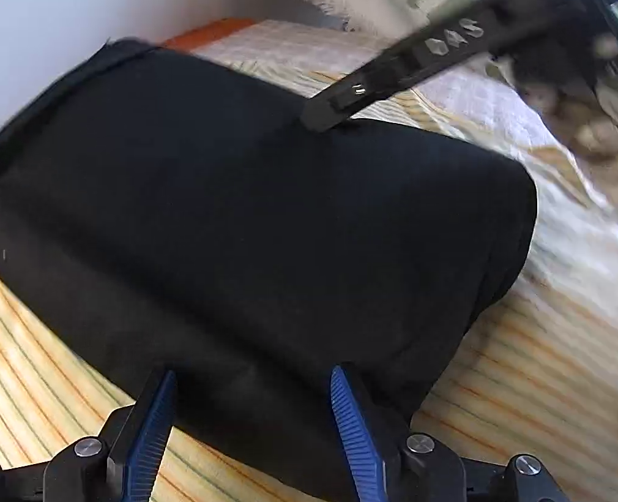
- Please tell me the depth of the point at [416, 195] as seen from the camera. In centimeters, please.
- It's 15.8 cm away.
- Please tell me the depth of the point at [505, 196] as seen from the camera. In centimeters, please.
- It's 15.8 cm away.
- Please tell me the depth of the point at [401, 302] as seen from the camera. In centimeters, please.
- It's 13.2 cm away.
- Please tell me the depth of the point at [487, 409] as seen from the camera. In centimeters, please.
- It's 13.7 cm away.
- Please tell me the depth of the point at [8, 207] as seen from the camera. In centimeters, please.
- It's 13.6 cm away.
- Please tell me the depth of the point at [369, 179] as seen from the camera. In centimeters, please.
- It's 16.3 cm away.
